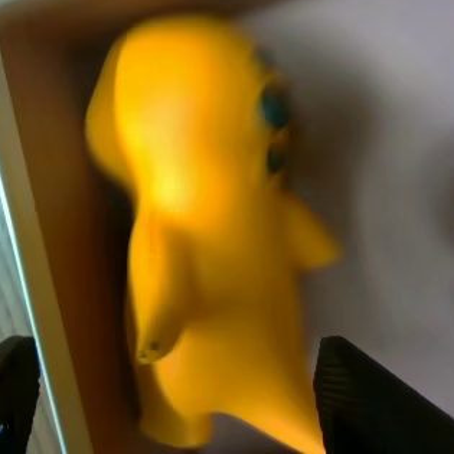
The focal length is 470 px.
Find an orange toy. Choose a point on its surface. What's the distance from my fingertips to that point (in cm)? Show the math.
Where the fingertips would meet: at (167, 364), depth ≈ 9.5 cm
Orange toy: at (188, 116), depth ≈ 13.0 cm
Forward = object depth - fingertip depth = 13.0 - 9.5 = 3.5 cm
Right of the fingertips ≈ 0.6 cm
Down from the fingertips ≈ -5.6 cm
Straight-line distance = √(forward² + right² + down²) = √(3.5² + 0.6² + (-5.6)²) = 6.6 cm
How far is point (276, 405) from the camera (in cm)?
13.3
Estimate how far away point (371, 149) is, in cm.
18.0
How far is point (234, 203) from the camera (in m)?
0.13
